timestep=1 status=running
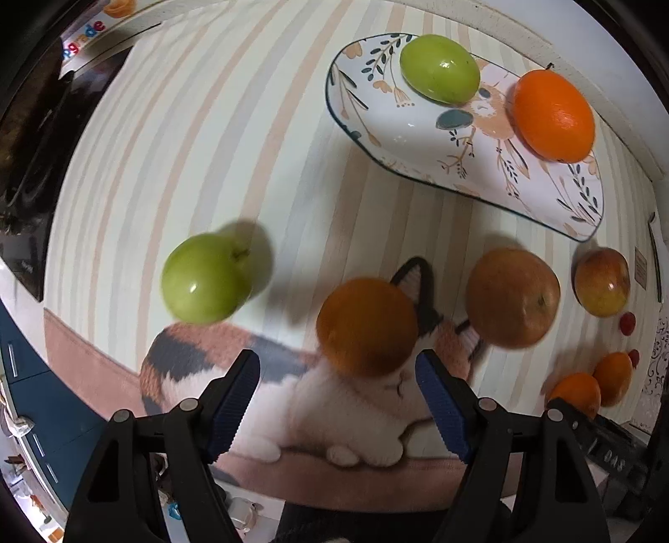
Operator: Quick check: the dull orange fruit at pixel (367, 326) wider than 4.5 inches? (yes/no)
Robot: no
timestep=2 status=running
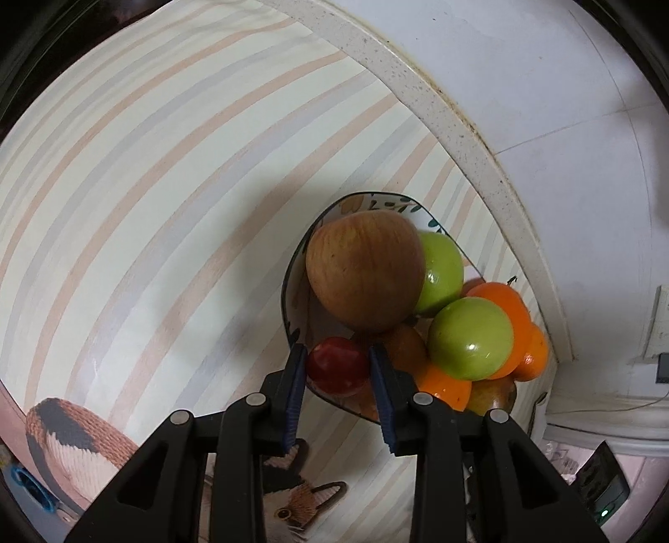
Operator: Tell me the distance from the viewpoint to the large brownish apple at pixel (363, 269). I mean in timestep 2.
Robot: 4.3 inches, roughly.
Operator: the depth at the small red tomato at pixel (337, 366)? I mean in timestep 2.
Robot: Roughly 4.3 inches from the viewpoint.
